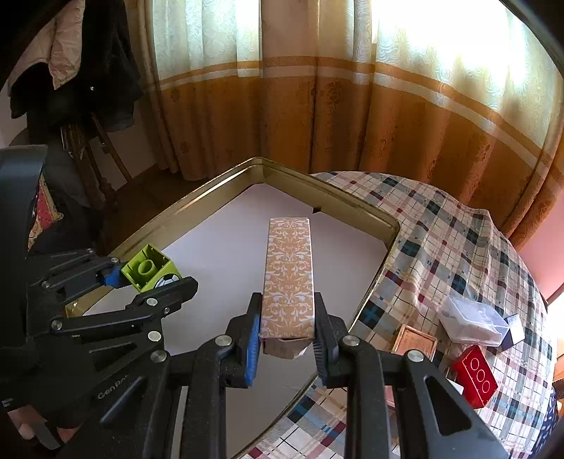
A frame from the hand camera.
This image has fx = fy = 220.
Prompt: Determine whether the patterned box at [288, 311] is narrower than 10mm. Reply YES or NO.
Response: NO

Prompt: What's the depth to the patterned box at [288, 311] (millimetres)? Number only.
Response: 97

